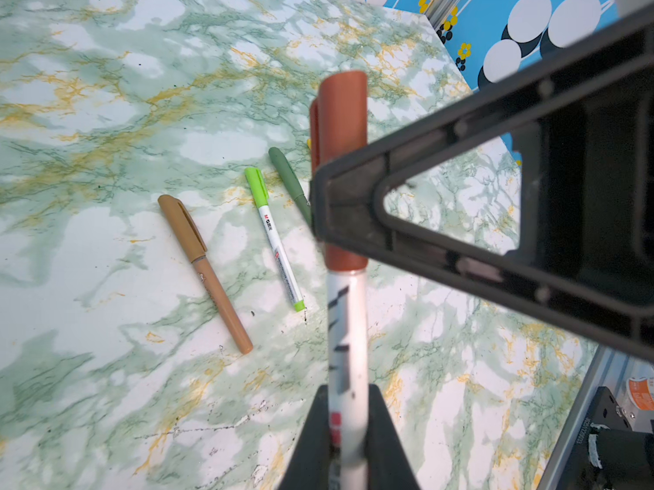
The picture puts the spot at pixel (641, 444) at a depth of thirty-two centimetres.
A straight line from the spot at pixel (41, 291) to the spot at pixel (435, 71) would be sixty-three centimetres long.
The distance between the camera and the spot at pixel (562, 319) comes out to five centimetres.
When the spot at pixel (54, 455) and the spot at pixel (435, 71) are compared by distance to the camera, the closer is the spot at pixel (54, 455).
